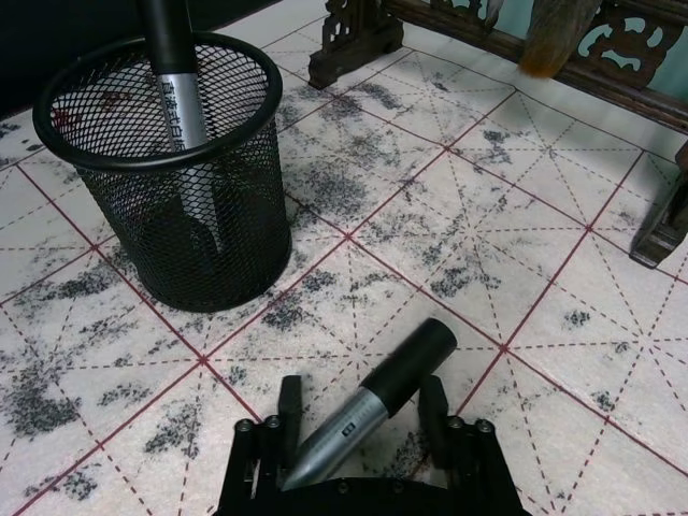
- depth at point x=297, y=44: 370 millimetres.
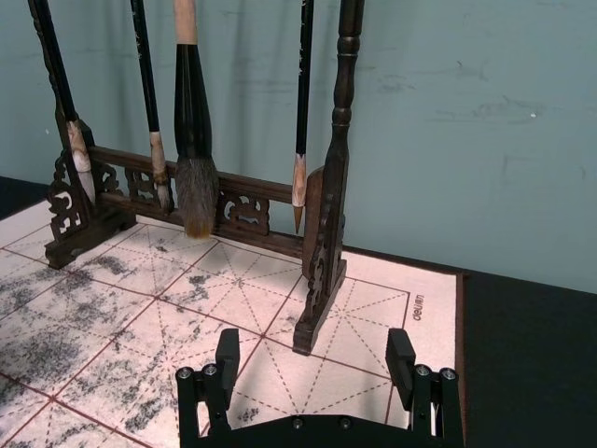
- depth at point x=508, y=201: 337 millimetres.
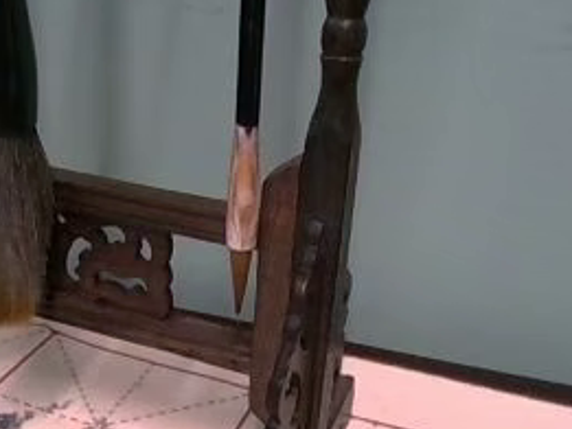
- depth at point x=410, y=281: 387 millimetres.
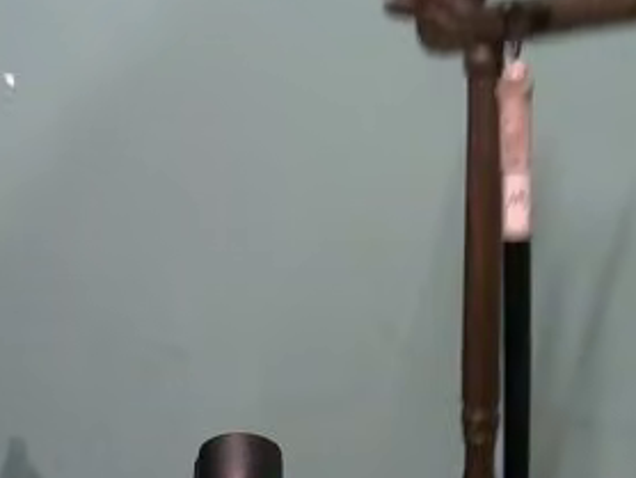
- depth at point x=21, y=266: 689 millimetres.
